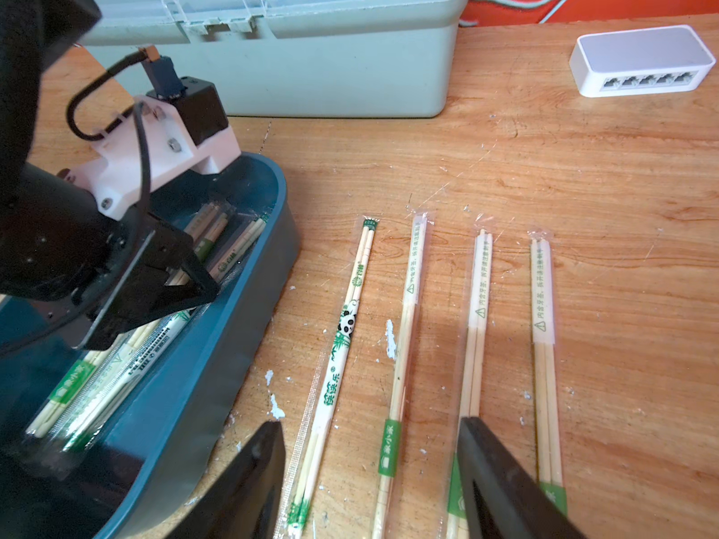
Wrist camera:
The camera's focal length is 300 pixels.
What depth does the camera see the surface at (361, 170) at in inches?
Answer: 12.0in.
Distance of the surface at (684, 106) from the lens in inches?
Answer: 10.6in.
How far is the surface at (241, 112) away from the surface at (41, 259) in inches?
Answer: 11.1in.
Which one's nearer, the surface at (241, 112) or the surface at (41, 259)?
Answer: The surface at (41, 259).
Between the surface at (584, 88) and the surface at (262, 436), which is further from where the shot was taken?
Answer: The surface at (584, 88).
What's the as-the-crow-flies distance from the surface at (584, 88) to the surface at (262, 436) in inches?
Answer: 15.6in.
